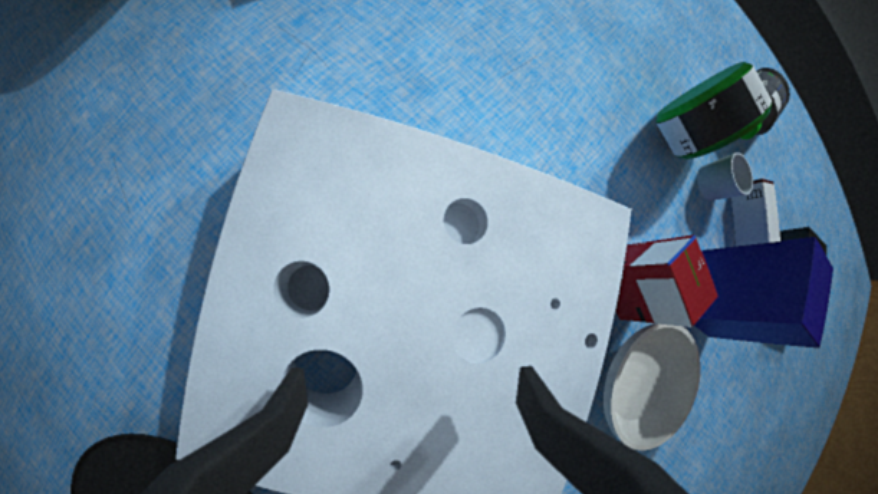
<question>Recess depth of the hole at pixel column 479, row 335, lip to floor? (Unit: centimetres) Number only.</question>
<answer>0.3</answer>
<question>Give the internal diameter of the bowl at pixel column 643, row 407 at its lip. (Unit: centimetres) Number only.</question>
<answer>7.4</answer>
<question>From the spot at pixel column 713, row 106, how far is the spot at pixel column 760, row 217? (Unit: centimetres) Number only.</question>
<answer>12.1</answer>
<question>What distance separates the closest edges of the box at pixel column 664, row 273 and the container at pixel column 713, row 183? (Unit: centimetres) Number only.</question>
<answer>9.7</answer>
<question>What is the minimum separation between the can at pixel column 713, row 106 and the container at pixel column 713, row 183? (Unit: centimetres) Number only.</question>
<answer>1.9</answer>
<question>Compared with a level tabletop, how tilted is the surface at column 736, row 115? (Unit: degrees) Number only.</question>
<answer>42</answer>
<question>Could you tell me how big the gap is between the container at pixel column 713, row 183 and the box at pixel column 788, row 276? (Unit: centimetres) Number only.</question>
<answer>4.0</answer>
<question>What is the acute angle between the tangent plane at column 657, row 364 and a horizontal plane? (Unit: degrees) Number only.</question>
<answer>0</answer>
